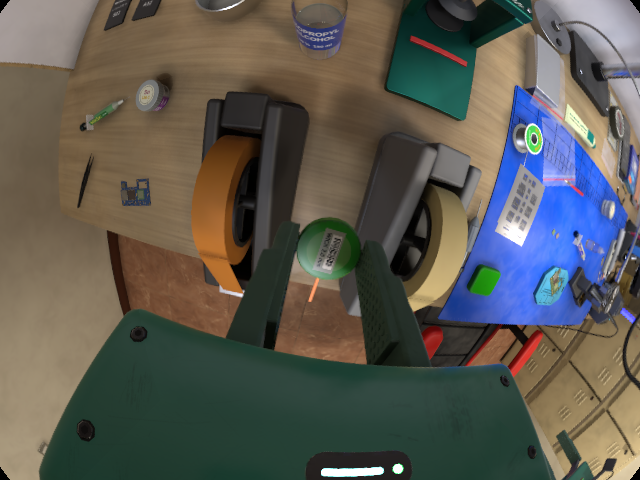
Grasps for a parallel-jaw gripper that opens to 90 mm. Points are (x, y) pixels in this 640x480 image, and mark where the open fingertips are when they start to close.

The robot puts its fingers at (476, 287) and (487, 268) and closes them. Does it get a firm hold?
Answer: No

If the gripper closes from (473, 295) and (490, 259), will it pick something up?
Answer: Yes

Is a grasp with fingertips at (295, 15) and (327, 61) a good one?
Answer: Yes

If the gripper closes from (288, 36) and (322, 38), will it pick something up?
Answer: No

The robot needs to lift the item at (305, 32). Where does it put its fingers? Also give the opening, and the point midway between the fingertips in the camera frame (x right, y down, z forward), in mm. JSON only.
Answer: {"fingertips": [[288, 38], [349, 39]], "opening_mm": 59, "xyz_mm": [-1, -193, 168]}

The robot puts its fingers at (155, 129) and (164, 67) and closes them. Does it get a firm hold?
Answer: Yes

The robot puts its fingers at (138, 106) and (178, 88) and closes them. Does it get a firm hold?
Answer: Yes

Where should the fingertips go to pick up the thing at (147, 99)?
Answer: [[150, 119], [165, 76]]

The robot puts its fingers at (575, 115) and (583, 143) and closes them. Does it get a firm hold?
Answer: No

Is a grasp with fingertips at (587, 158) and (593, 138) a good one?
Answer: No

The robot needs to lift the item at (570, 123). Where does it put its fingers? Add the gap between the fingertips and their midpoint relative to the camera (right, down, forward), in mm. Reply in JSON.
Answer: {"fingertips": [[578, 143], [580, 115]], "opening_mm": 60, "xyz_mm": [492, -209, 212]}

